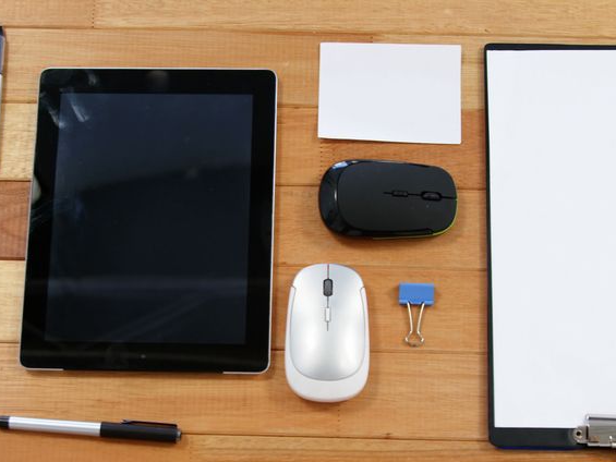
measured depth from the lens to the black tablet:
744 millimetres
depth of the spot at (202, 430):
730 millimetres
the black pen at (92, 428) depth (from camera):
722 millimetres
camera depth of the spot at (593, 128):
756 millimetres
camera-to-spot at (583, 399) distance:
719 millimetres
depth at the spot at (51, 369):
739 millimetres
